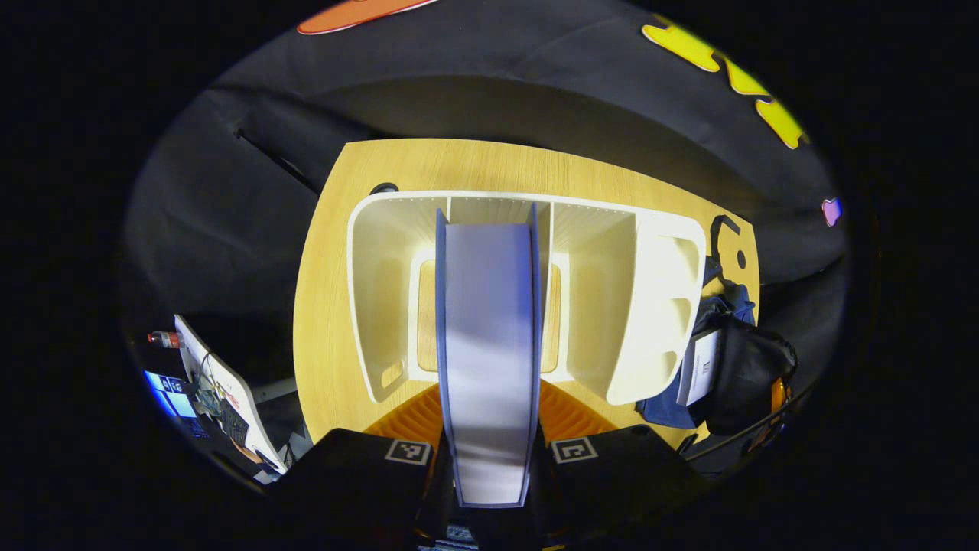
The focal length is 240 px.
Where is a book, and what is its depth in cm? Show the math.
Pixel: (487, 344)
Edge pixels: (437, 358), (540, 356)
Size in pixels = √((540 − 437)² + (358 − 356)²) = 103 px
Actual size ≈ 4.5 cm
Distance from the camera = focal length × actual size ÷ size in pixels = 240 × 4.5 ÷ 103 = 10.5 cm
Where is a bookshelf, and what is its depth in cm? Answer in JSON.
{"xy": [665, 306], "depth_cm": 19.6}
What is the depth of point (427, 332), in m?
0.333
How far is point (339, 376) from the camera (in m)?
0.316
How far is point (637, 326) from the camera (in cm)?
19.5
